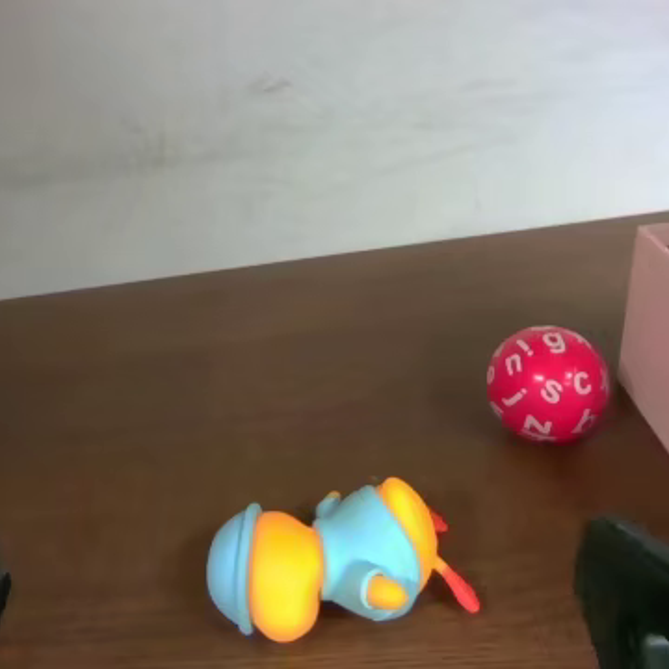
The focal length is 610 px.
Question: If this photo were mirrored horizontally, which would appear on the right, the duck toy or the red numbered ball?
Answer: the duck toy

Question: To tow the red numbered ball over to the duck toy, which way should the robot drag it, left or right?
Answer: left

